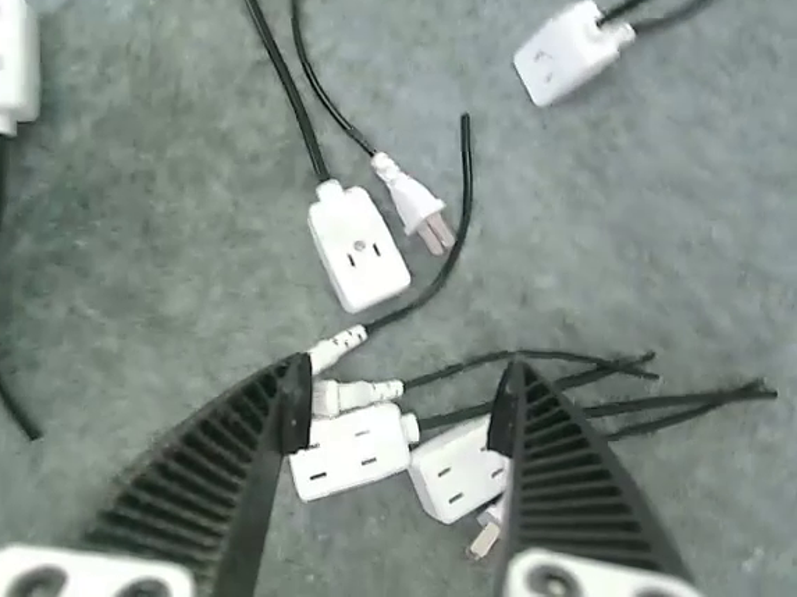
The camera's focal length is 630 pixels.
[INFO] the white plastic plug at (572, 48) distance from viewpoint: 27 centimetres
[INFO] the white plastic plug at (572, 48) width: 3 centimetres
